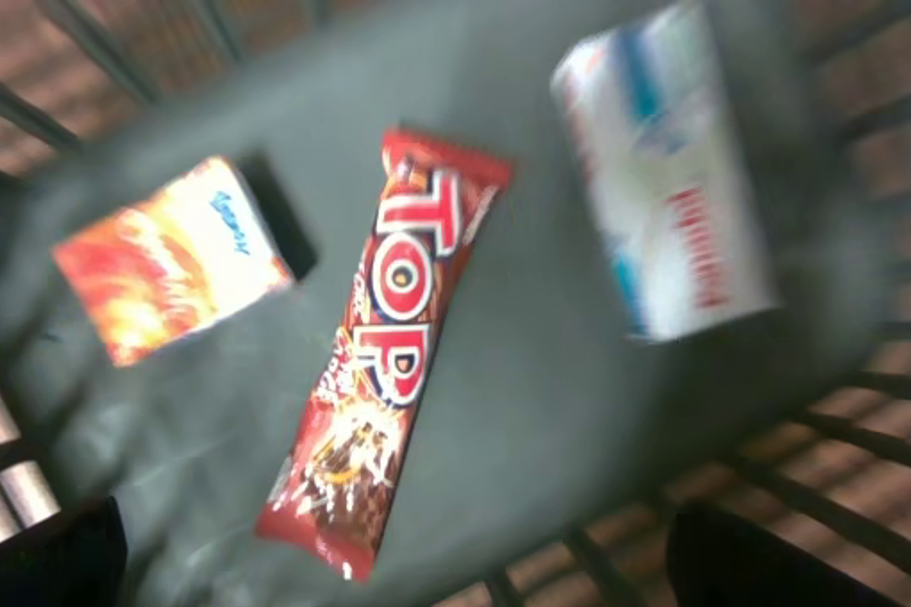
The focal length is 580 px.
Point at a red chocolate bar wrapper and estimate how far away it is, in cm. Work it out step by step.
Location: (333, 491)
Edge pixels: (309, 549), (451, 145)
Span in pixels = √((451 − 309)² + (549 − 145)²) = 428 px
Real span ≈ 18.2 cm
Distance from the camera = focal length × real span ÷ span in pixels = 580 × 18.2 ÷ 428 = 24.7 cm
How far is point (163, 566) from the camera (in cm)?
25.0
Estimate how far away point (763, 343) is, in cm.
25.8
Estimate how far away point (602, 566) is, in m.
0.214
